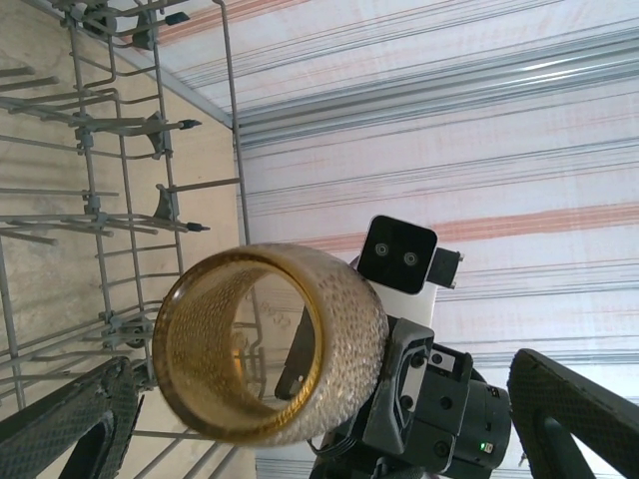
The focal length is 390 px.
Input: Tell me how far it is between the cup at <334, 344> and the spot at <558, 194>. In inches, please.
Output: 26.8in
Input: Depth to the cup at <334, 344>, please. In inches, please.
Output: 3.9in
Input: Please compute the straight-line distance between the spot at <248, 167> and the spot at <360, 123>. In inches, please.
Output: 9.5in
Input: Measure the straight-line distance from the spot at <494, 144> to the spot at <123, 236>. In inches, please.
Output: 23.6in
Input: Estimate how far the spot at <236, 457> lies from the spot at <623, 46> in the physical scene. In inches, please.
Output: 34.9in
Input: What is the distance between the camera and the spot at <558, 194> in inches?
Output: 25.3in
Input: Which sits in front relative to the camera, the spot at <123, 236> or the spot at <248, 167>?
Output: the spot at <123, 236>
